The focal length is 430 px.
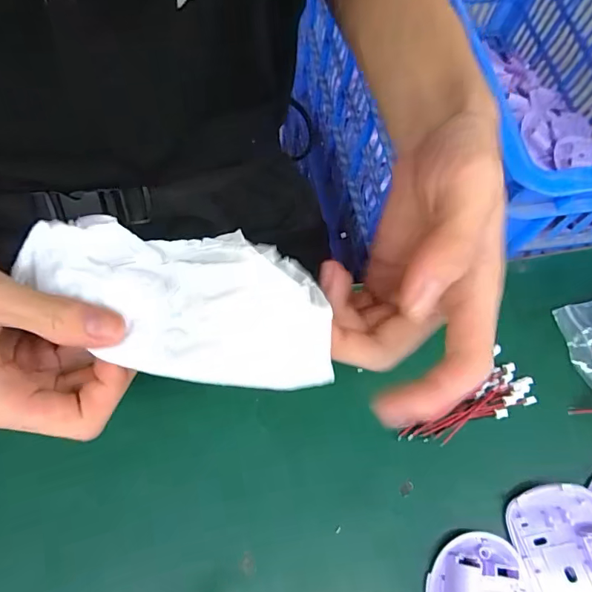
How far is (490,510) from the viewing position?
269 mm

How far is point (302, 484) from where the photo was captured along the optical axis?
256mm

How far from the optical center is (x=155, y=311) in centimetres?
20.0

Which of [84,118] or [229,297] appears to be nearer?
[229,297]

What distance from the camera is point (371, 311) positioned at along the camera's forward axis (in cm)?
22.9

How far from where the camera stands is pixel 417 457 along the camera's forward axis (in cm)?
27.6

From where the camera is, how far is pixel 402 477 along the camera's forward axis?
0.27 m

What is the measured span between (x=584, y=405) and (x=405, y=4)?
0.923 feet

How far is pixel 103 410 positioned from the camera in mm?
186

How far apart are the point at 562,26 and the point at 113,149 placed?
32.33 inches

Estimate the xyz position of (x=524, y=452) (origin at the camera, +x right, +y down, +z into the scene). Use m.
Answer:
(0.153, 0.108, 0.290)

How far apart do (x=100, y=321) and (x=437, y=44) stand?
23.4 centimetres

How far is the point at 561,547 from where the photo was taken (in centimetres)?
24.8

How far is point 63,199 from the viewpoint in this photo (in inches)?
13.25

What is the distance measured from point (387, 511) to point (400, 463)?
3.2 cm

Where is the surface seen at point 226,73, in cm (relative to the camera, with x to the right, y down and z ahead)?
(-5.0, -15.0, 31.9)

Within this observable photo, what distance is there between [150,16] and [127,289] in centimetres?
15.1

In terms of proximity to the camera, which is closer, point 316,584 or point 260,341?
point 260,341

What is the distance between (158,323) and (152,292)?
0.72 inches

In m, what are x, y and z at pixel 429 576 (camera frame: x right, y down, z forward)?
(0.078, 0.167, 0.241)

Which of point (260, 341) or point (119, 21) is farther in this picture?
point (119, 21)

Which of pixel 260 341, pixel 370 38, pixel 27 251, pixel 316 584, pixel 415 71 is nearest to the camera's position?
pixel 260 341

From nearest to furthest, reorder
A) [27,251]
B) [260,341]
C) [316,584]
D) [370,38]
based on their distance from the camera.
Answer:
[260,341] → [27,251] → [316,584] → [370,38]
